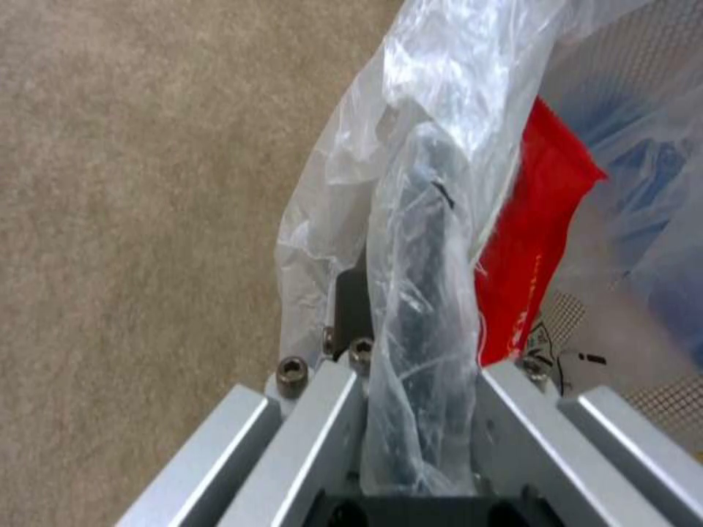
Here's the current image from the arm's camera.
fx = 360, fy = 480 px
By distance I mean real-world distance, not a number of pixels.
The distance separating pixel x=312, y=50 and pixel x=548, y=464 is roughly 502 millimetres.
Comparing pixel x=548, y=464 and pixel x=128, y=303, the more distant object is pixel x=128, y=303.
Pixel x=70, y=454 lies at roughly 291 millimetres from the camera.
